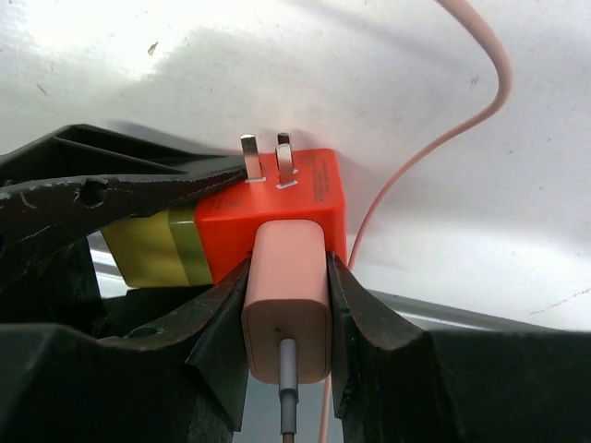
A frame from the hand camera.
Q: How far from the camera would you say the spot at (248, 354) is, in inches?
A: 4.7 in or so.
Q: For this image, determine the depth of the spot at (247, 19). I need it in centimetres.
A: The depth is 14.0 cm.
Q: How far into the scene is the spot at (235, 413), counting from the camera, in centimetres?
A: About 11.0 cm from the camera.
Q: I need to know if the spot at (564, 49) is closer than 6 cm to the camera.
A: nope
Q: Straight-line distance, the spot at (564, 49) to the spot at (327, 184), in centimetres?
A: I'd say 11.5 cm.
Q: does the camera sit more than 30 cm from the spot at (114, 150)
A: nope
